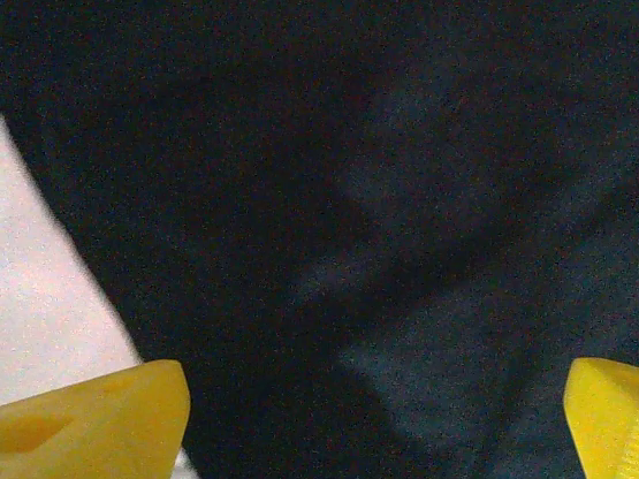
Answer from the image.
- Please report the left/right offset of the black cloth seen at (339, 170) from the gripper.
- 0.011 m to the left
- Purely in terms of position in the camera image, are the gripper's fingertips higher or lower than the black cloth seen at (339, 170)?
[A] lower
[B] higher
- A
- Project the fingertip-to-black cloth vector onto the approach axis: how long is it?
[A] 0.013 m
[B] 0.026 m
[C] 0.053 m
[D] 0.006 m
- C
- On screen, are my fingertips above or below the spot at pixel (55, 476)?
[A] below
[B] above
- B
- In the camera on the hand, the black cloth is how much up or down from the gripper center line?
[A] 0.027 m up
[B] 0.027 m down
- A
